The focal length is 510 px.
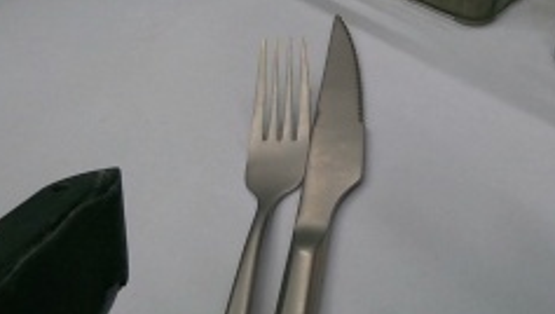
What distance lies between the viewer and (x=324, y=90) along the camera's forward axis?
0.21 m

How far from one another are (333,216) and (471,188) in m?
0.05

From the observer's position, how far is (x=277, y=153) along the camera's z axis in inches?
7.60

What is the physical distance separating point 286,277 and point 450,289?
0.159 ft

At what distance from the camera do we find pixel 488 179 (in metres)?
0.17

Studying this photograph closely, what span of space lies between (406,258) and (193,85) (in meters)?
0.13

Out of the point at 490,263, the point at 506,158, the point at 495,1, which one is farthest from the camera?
the point at 495,1

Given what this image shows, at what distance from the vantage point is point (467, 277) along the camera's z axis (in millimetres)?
147

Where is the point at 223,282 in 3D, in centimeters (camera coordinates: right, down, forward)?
(-1.7, 4.0, 16.4)

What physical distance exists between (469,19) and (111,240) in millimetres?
191

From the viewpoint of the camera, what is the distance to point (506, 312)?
0.14 meters

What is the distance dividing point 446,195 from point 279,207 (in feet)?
0.18

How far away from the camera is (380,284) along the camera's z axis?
15.2cm

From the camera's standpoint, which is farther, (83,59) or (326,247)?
(83,59)

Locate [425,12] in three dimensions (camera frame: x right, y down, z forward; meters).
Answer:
(0.069, -0.067, 0.232)

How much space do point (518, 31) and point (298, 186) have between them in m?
0.12

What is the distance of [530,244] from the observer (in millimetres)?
149

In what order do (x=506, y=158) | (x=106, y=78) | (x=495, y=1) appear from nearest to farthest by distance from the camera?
1. (x=506, y=158)
2. (x=495, y=1)
3. (x=106, y=78)

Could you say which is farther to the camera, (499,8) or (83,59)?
(83,59)

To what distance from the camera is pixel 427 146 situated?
18.1cm

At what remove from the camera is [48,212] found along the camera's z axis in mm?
74

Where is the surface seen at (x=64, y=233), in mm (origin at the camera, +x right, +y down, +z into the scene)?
(-28, 10, 71)
